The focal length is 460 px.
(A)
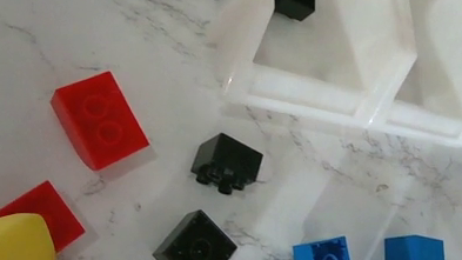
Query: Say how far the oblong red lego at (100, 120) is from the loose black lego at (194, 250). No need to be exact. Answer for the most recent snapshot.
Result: The distance separating the oblong red lego at (100, 120) and the loose black lego at (194, 250) is roughly 3 inches.
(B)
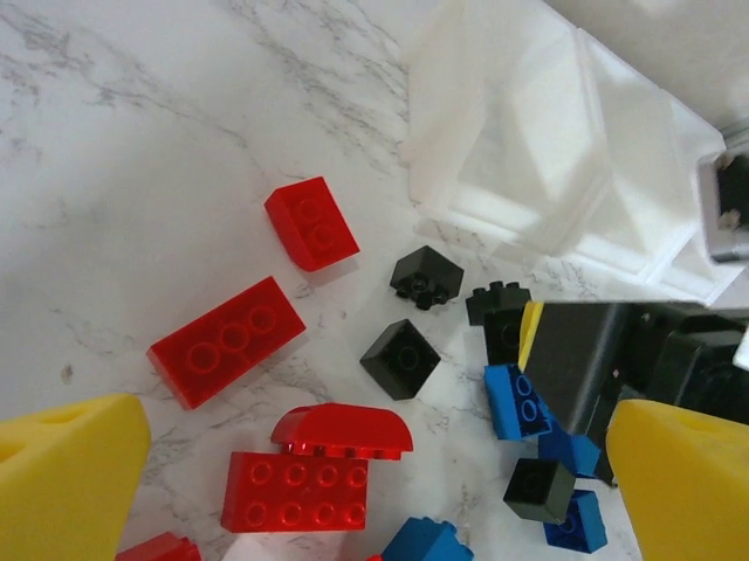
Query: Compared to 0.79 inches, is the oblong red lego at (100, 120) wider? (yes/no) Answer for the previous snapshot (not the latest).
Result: Yes
